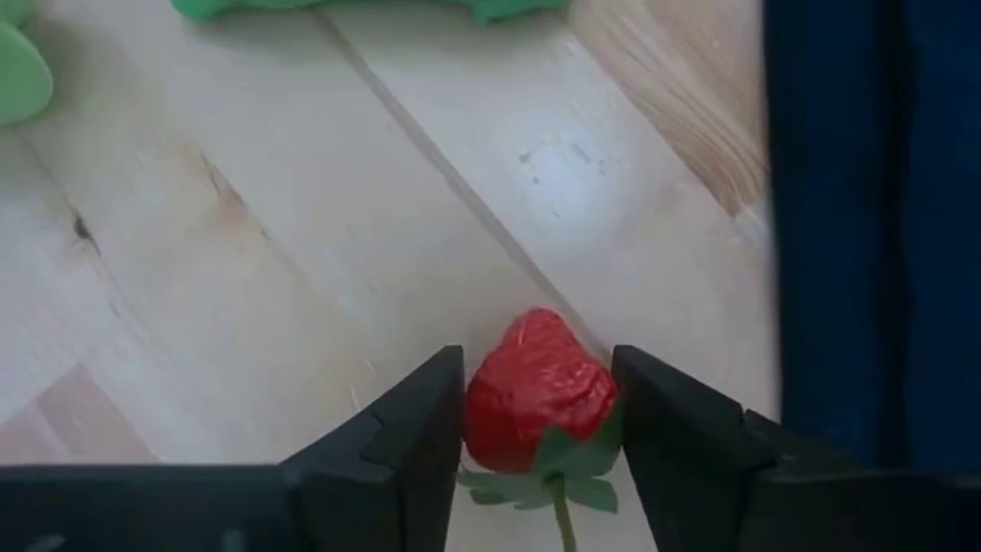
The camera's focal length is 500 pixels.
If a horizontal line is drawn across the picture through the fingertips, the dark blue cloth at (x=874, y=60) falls above it.
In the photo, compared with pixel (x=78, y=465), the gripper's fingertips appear higher.
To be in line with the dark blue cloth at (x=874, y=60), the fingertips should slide 8.0 cm to the right.
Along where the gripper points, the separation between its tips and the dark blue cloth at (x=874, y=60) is 3.2 cm.
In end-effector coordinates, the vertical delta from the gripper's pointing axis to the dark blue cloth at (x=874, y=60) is 6.3 cm up.
